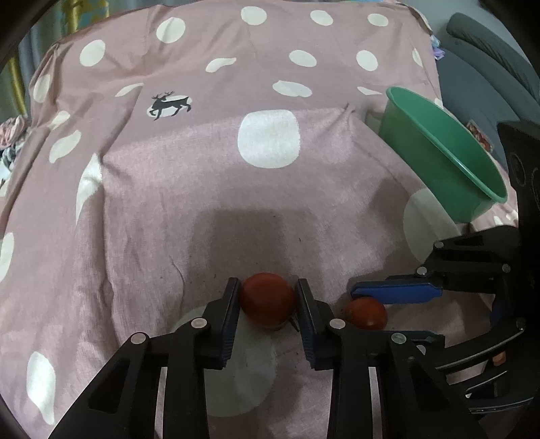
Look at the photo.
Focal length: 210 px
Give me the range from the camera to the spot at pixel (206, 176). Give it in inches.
That's 6.7 in.
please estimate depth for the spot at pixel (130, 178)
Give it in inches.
About 5.8 in from the camera.
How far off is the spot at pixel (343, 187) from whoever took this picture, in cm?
Roughly 17.7 cm.
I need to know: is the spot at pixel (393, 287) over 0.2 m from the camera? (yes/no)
No.
